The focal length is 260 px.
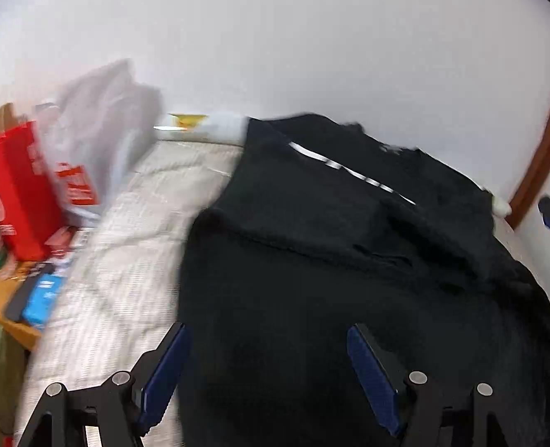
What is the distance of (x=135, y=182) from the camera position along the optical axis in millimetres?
313

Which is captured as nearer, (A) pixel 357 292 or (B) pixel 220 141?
(A) pixel 357 292

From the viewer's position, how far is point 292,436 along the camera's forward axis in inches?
4.71

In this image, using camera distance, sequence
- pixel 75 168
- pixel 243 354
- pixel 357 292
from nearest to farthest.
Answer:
pixel 243 354, pixel 357 292, pixel 75 168

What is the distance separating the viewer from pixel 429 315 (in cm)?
21.8

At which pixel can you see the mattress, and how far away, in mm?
(116,262), 210 mm

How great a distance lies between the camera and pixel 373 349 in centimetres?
8.3

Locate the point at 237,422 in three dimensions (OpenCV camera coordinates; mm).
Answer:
(-23, 123, 122)

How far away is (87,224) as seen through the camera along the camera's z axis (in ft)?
1.40

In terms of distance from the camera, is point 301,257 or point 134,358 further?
point 301,257

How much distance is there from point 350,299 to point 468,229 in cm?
33.5

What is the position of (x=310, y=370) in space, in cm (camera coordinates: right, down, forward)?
(2.6, 10.5, 16.0)

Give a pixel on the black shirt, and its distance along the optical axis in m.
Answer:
[335, 270], 0.242 m

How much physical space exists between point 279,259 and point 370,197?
0.20m

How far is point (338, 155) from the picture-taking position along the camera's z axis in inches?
15.99

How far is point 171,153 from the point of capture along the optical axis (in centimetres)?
38.3

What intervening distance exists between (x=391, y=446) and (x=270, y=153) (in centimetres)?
37.7

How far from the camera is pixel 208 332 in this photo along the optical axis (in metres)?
0.17

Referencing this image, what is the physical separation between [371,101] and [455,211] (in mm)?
268
